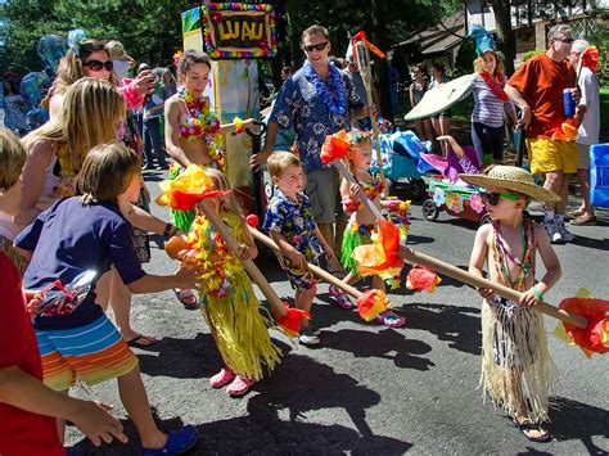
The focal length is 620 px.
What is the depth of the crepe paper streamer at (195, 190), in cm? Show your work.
Edge pixels: (156, 202), (211, 179)
Actual span ≈ 29.1 cm
Span in pixels = √((211 − 156)² + (202 − 179)²) = 60 px
Depth = focal length × actual span / span in pixels = 620 × 29.1 / 60 = 300.7 cm
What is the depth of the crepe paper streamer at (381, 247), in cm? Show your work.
Edge pixels: (383, 218), (383, 278)
Actual span ≈ 27.2 cm
Span in pixels = 278 − 218 = 60 px
Depth = focal length × actual span / span in pixels = 620 × 27.2 / 60 = 281.1 cm
